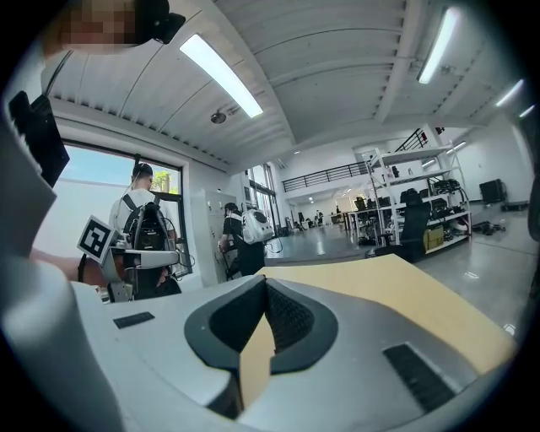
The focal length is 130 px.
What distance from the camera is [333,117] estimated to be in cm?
188.5

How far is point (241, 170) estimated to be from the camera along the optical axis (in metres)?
3.061

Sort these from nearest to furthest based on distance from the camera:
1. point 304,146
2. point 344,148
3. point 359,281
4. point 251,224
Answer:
point 359,281, point 251,224, point 304,146, point 344,148

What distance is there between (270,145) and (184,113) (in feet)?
5.790

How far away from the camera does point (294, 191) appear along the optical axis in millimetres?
4972

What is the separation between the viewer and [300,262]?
7.988 ft

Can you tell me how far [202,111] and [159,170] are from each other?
52.78 inches

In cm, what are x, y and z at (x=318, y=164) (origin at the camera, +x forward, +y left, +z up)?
(451.4, -190.8, 191.9)

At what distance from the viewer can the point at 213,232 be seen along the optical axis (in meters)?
1.961

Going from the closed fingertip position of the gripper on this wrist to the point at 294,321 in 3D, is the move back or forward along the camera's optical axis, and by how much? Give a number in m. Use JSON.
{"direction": "back", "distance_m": 0.033}

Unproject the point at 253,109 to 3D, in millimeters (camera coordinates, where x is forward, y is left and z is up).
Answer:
(1274, 181, 1276)

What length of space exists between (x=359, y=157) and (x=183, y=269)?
7241mm

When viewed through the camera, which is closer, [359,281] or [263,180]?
[359,281]

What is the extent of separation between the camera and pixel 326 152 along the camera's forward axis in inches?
172.49

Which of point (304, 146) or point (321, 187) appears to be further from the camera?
point (321, 187)

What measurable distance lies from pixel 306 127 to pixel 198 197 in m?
2.420

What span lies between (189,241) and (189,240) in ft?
0.108

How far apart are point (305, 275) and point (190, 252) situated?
2.269 m

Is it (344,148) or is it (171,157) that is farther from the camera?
(344,148)

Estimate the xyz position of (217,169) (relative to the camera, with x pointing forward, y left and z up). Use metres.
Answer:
(2.868, 1.240, 1.112)

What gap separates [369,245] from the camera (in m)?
2.110

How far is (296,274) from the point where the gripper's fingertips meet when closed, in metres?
0.776

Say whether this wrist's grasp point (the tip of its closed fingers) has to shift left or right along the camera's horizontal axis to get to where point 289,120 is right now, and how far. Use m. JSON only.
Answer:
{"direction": "right", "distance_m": 0.381}

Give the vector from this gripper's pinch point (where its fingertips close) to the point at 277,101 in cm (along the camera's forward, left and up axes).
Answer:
(124.1, -12.0, 154.2)

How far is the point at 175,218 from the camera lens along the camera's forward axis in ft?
6.850

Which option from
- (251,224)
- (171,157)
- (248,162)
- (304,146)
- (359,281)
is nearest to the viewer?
(359,281)

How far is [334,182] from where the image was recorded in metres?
4.372
